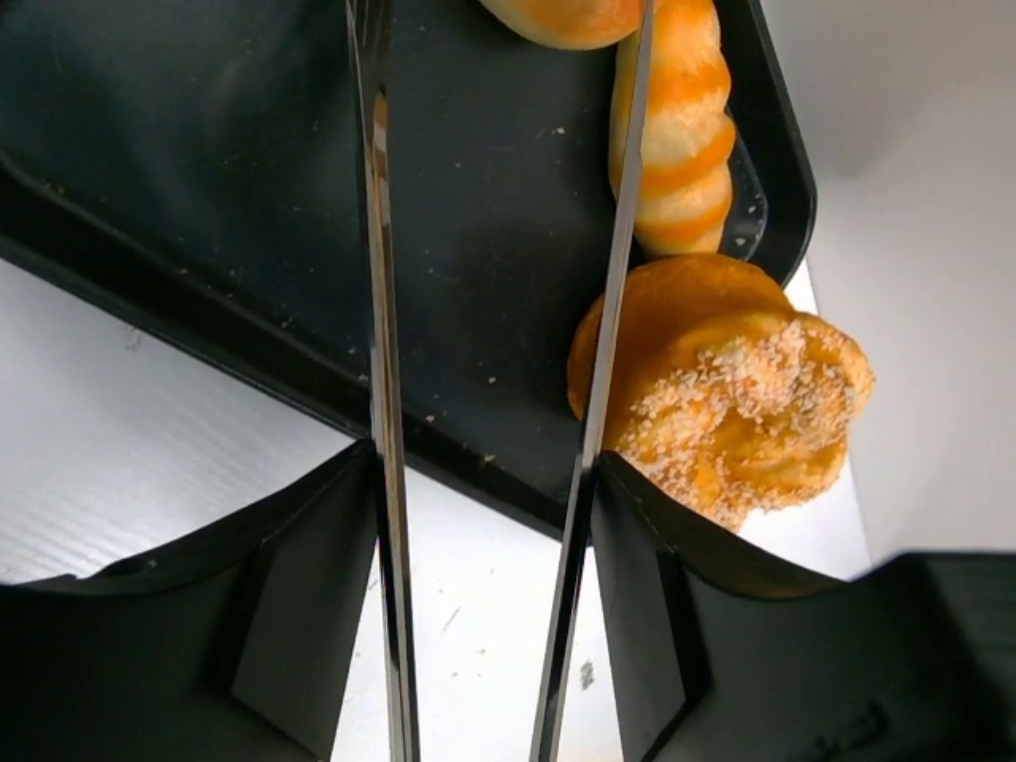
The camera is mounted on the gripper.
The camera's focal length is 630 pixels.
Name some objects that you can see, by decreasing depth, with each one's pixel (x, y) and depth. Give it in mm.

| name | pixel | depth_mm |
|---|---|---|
| braided bread roll | [686, 191] | 257 |
| round bread bun | [734, 400] | 230 |
| black baking tray | [181, 169] | 174 |

